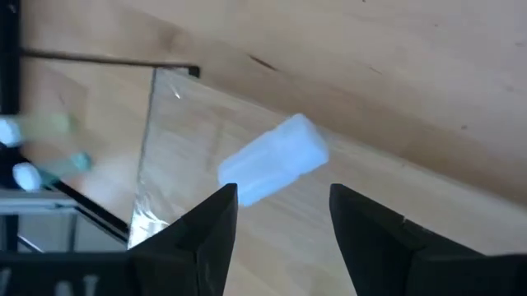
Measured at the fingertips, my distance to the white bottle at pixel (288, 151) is 0.043 m.
